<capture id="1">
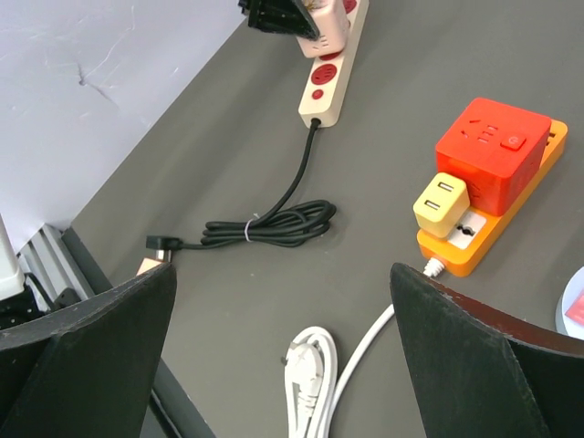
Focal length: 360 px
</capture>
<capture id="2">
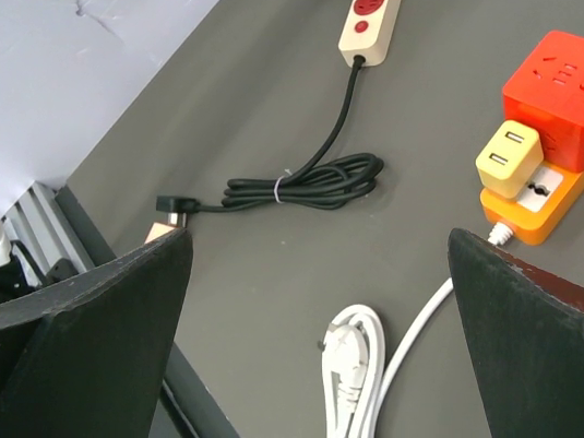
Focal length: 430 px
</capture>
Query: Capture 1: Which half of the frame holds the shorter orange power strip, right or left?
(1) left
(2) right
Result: 2
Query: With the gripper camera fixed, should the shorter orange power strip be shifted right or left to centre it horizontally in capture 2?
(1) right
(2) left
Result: 2
